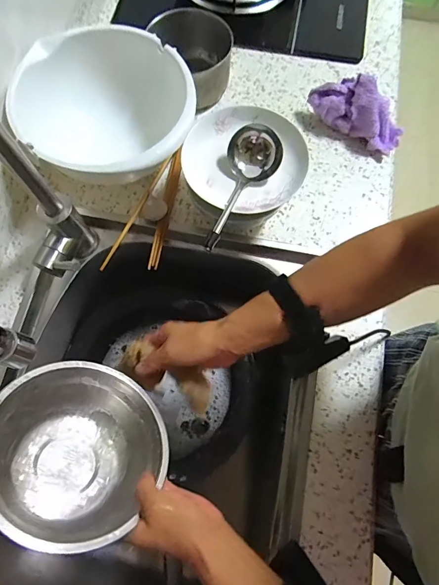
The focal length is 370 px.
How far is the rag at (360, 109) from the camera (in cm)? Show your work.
Edges: (341, 81), (387, 155)
Actual size ≈ 14.1 cm
Size in pixels = √((387 - 341)² + (155 - 81)²) = 87 px
Distance = focal length · actual size / size in pixels = 370 · 14.1 / 87 = 60.0 cm
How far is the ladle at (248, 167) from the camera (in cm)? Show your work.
Edges: (283, 148), (204, 245)
Actual size ≈ 16.2 cm
Size in pixels = √((283 - 204)² + (245 - 148)²) = 125 px
Distance = focal length · actual size / size in pixels = 370 · 16.2 / 125 = 48.0 cm
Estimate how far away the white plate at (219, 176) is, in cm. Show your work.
Edges: (181, 160), (309, 160)
Actual size ≈ 17.6 cm
Size in pixels = 309 - 181 = 128 px
Distance = focal length · actual size / size in pixels = 370 · 17.6 / 128 = 50.9 cm
